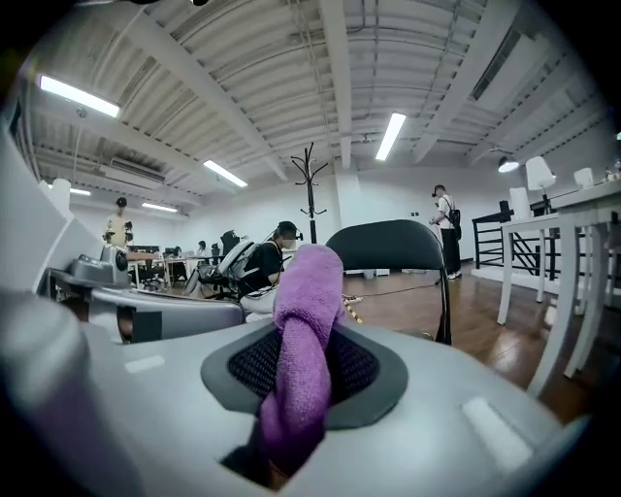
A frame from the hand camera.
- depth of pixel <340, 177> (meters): 3.31
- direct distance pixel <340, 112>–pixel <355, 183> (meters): 1.73
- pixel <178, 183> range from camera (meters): 3.17
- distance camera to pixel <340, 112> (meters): 1.73
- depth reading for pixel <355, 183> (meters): 3.24
